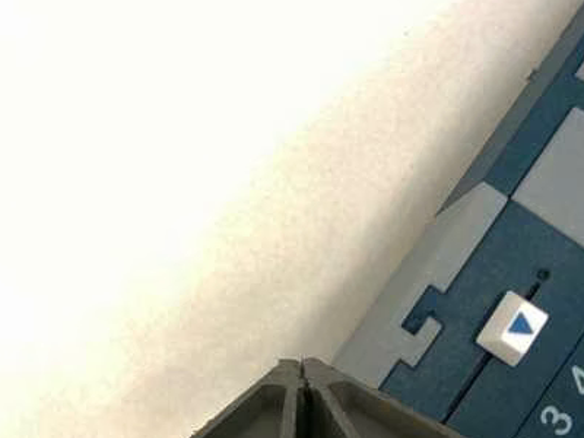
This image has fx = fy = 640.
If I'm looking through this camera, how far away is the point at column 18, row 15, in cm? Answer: about 31.6 centimetres
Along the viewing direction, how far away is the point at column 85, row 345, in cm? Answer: about 28.9 centimetres
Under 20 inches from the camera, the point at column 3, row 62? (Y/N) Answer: Y
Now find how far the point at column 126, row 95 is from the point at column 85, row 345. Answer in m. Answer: about 0.122 metres
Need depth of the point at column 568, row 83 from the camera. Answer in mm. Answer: about 218 millimetres
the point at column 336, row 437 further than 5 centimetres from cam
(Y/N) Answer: Y
